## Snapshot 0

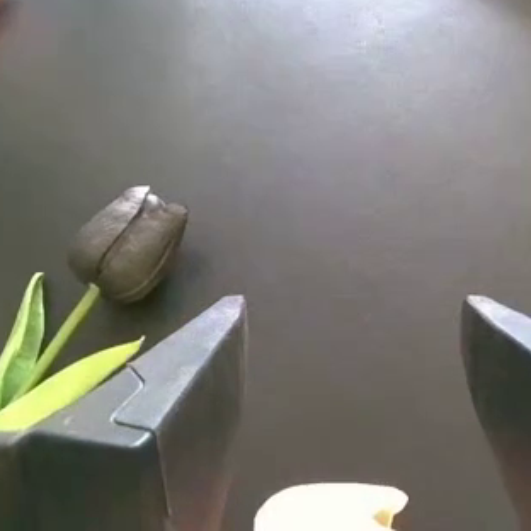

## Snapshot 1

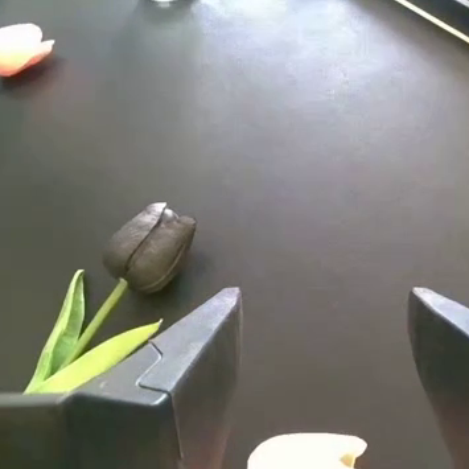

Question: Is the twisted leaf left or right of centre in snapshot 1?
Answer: left

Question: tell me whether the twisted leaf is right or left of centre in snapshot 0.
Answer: left

